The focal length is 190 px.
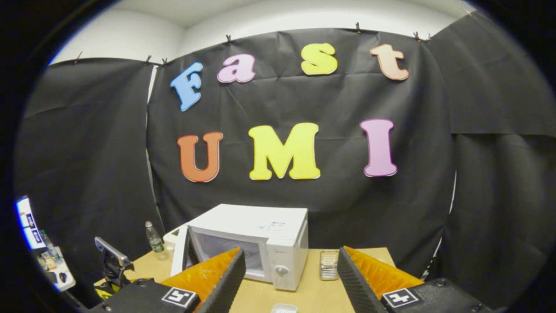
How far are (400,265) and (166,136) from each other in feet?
5.543

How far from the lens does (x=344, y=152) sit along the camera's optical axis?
2.731 ft

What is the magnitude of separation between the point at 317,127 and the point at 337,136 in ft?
0.343

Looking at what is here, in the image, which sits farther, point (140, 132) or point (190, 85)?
point (190, 85)

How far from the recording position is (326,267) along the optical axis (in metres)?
0.535

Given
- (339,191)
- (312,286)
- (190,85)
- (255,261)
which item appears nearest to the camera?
(312,286)

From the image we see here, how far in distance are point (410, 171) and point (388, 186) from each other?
14.4 centimetres

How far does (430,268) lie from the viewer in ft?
2.092

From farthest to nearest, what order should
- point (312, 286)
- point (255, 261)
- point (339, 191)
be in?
point (339, 191) > point (255, 261) > point (312, 286)

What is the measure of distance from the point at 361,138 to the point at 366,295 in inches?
33.02

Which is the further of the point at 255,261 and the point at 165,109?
the point at 165,109

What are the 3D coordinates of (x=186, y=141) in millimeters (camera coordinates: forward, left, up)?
(1015, 538, 114)

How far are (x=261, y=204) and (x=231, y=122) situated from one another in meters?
0.525

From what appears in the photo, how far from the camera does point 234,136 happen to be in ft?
3.207

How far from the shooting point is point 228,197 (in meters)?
0.948

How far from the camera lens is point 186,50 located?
1092 mm

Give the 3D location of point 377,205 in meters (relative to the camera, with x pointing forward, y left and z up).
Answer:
(0.780, -0.478, -0.257)

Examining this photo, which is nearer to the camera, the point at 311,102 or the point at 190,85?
the point at 311,102

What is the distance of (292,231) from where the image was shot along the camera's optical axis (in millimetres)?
507

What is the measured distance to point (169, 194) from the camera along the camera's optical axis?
42.27 inches

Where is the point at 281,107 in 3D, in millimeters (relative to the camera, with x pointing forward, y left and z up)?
(934, -16, 283)

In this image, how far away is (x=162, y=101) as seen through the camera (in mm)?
1081

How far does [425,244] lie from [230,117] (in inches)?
53.26
